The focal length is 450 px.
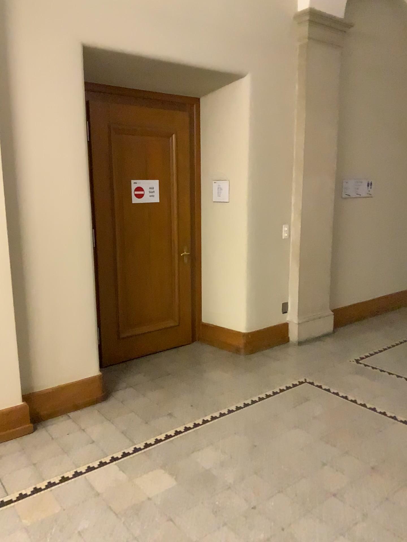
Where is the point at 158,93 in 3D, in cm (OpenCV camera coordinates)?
(-40, -160, 416)

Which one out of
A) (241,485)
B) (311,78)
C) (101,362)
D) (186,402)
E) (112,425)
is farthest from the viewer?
(311,78)

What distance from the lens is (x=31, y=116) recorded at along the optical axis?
296cm

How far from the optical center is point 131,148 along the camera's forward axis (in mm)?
4078

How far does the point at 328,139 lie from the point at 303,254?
1.24m

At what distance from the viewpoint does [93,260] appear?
3.64 metres

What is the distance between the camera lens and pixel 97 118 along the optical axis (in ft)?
12.6

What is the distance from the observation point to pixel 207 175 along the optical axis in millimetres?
4566

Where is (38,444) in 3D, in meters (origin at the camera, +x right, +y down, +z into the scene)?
(-1.08, 1.18, 2.94)

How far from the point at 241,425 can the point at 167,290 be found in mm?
1780

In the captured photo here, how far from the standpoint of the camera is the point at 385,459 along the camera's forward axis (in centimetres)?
275

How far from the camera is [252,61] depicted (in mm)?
4074

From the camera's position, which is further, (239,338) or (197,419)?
(239,338)

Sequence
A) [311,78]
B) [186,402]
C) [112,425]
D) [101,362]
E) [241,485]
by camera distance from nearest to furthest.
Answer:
1. [241,485]
2. [112,425]
3. [186,402]
4. [101,362]
5. [311,78]

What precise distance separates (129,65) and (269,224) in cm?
199

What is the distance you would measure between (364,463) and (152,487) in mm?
1272

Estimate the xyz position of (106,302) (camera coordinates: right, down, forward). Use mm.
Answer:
(-883, 345, 4102)

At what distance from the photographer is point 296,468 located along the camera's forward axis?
268 centimetres

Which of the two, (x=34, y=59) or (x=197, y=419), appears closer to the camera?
(x=34, y=59)

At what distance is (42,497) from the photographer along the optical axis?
7.97 feet

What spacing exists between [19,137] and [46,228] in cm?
62

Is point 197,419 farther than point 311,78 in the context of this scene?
No

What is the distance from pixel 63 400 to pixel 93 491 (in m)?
1.01
